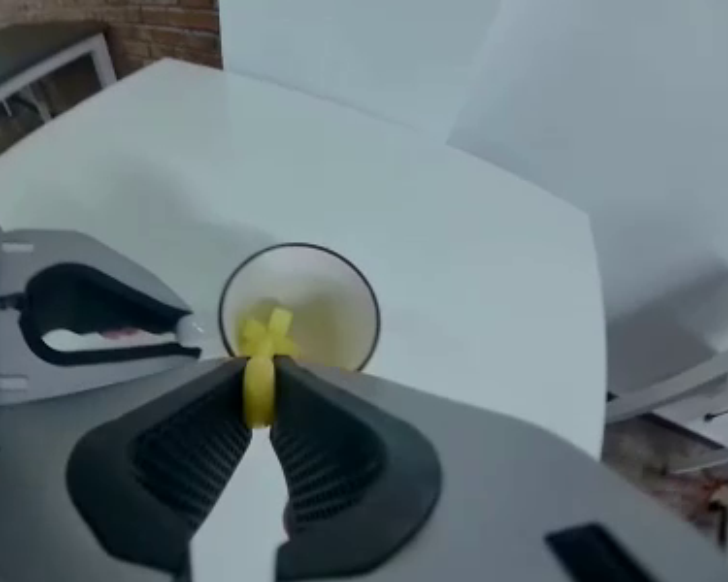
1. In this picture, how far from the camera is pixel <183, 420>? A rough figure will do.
0.07 meters.
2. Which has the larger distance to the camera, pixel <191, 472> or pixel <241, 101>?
Pixel <241, 101>.
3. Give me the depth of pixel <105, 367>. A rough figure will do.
0.10 meters.
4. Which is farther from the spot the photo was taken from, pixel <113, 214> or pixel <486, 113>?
Pixel <486, 113>.
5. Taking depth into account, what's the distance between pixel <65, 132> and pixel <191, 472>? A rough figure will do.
0.48 meters.
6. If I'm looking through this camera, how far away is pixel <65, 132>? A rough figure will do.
0.23 meters.
